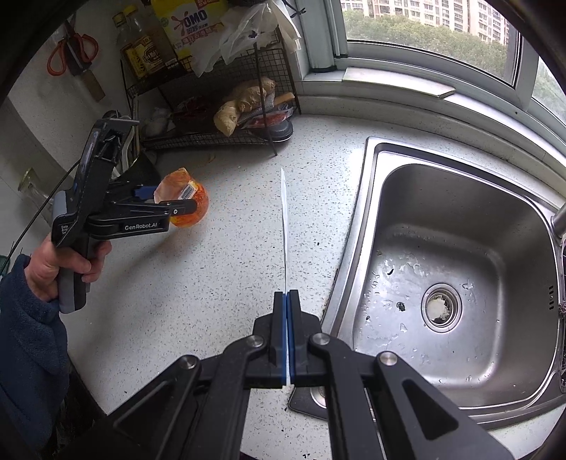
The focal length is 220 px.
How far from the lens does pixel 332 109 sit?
391mm

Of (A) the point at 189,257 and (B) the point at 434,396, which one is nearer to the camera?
(B) the point at 434,396

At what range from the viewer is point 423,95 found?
26.8 cm

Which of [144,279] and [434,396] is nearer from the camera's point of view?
[434,396]

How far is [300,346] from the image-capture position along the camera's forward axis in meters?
0.079

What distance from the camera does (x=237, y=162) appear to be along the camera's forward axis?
0.396 m

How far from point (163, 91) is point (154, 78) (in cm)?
7.3

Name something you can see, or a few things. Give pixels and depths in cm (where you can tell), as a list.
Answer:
- thin flat plastic packet (283, 219)
- steel sink (460, 283)
- cup (200, 195): 28.5 cm
- speckled counter (219, 283): 28.2 cm

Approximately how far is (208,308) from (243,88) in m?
0.419

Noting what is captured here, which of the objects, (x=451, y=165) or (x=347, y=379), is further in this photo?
(x=451, y=165)

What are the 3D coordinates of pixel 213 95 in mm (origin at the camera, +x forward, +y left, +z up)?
(416, 174, 355)

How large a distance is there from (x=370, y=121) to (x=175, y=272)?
0.465 metres

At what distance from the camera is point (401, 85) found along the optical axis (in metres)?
0.281

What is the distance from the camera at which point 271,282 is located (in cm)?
26.6

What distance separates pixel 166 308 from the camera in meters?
0.281

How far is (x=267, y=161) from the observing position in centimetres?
37.6

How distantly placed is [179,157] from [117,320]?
402 mm

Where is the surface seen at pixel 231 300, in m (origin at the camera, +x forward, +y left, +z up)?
(0.267, 0.070, -0.075)
